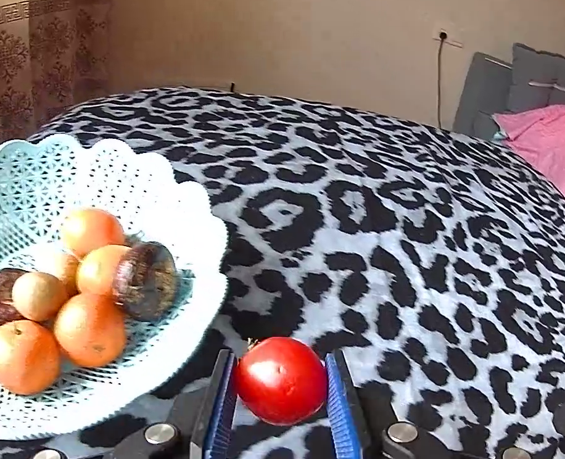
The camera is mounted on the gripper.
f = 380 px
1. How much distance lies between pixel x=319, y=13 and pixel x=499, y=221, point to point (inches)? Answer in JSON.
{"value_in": 55.6}
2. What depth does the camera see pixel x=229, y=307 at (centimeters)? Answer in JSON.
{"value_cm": 22.5}
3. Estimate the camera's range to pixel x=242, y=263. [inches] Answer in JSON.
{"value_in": 10.1}
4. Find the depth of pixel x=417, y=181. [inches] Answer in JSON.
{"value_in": 15.9}
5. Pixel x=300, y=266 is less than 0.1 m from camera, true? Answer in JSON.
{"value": false}
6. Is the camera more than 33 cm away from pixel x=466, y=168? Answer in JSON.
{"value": true}
